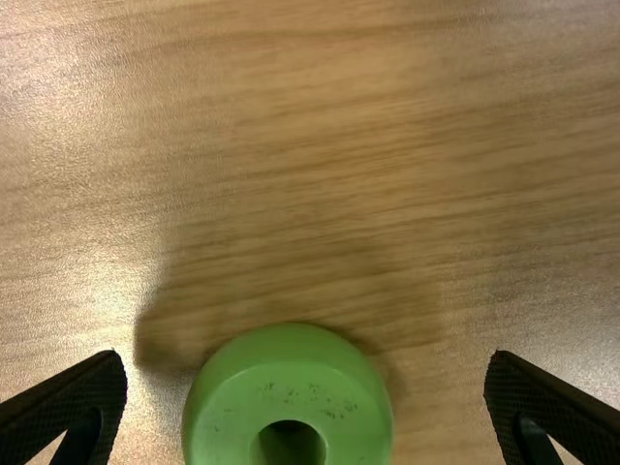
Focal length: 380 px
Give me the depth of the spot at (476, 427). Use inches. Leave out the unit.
4.4
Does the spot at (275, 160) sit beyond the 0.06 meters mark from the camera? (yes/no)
Yes.
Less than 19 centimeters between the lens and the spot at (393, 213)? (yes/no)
Yes.
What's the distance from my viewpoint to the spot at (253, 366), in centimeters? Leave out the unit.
8.5
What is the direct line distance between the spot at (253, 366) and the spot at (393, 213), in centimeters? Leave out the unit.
5.3
